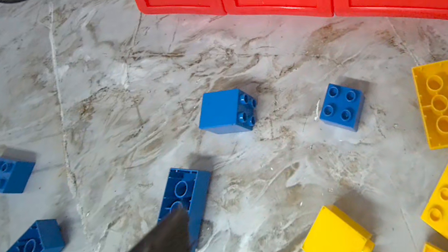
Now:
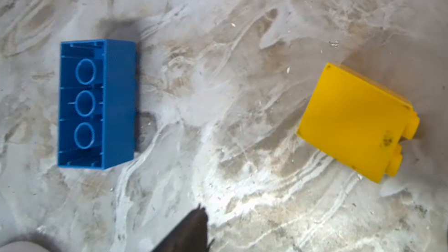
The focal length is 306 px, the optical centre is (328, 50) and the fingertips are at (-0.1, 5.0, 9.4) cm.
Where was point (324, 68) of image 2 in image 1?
[322, 205]
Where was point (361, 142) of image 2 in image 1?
out of view
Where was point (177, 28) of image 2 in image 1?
[237, 166]
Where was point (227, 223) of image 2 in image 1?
out of view
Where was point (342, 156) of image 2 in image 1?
out of view
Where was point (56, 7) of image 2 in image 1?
[164, 140]
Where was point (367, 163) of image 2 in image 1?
out of view
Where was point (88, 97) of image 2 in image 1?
[178, 206]
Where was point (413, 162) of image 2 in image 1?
out of view
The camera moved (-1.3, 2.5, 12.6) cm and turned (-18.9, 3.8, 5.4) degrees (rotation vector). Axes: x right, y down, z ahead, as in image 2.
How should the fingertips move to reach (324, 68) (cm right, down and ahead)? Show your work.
In image 1: (322, 205)
Lens distortion: small, but non-square pixels can throw off triangulation
Estimated depth ≈ 15.8 cm
Right of the camera = (x - centre x) * depth / focal length = (324 - 328) * 15.8 / 306 = -0.2 cm
Down from the camera = (y - centre y) * depth / focal length = (68 - 50) * 15.8 / 306 = 0.9 cm
Offset = (right, down, depth) - fingertips = (-0.2, 0.9, 15.8) - (-0.1, 5.0, 9.4) = (-0.1, -4.1, 6.4) cm
Is that point where the fingertips would close? no
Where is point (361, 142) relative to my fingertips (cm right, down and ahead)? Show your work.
In image 1: out of view, so can't triangulate
Estimated depth ≈ 12.1 cm
Right of the camera ≈ 1.3 cm
Down from the camera ≈ 3.4 cm
Offset = (right, down, depth) - fingertips = (1.3, 3.4, 12.1) - (-0.1, 5.0, 9.4) = (1.4, -1.6, 2.7) cm
Is that point where the fingertips would close? no
